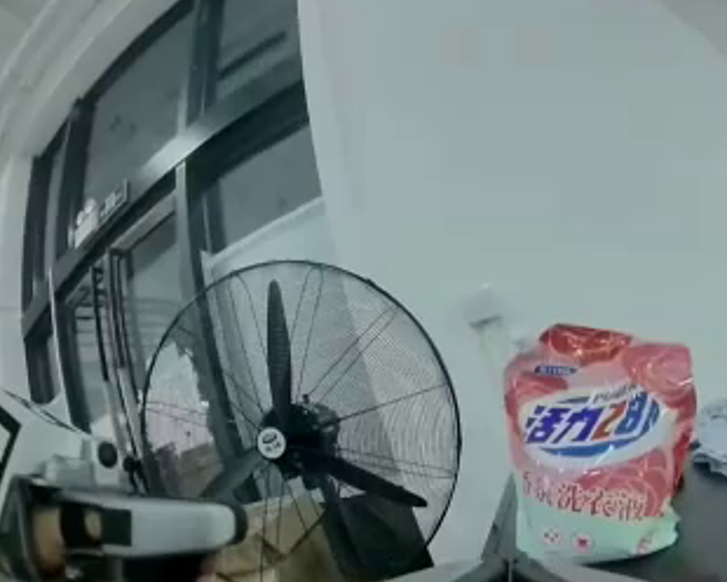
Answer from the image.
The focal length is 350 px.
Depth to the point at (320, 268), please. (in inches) The point at (320, 268) sits about 33.8 inches away.
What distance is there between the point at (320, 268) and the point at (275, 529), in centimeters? Somewhere around 87.7 centimeters.
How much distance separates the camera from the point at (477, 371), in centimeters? About 92.5 centimeters from the camera.
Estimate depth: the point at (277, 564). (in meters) The depth is 0.961 meters.
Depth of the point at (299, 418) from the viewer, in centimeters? Depth: 79.6 centimeters.
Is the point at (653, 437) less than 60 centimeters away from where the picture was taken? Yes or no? yes
